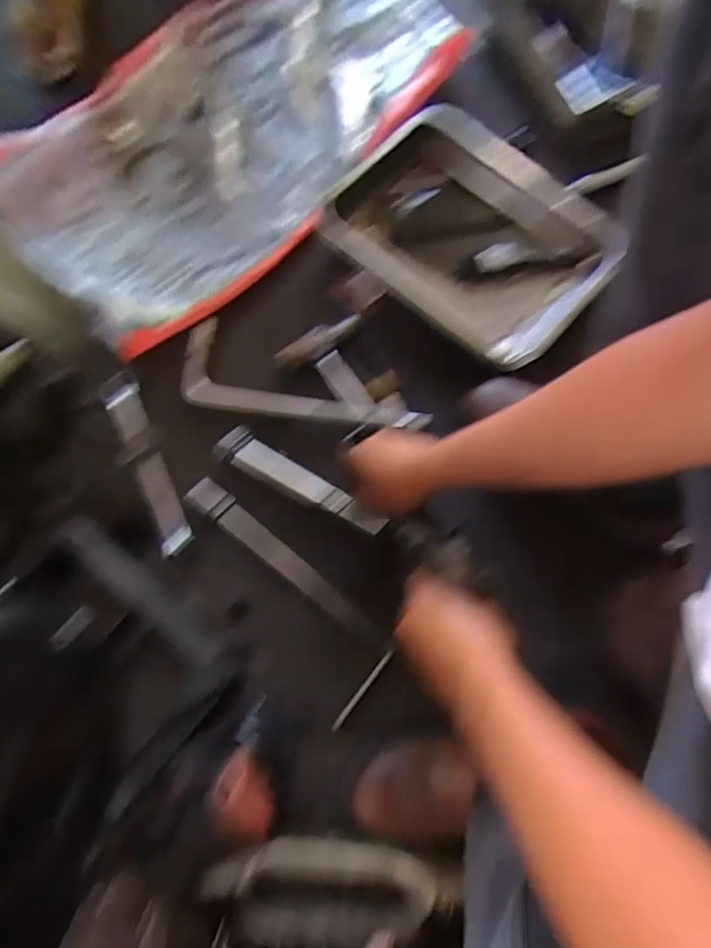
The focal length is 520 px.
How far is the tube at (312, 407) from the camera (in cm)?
65.3
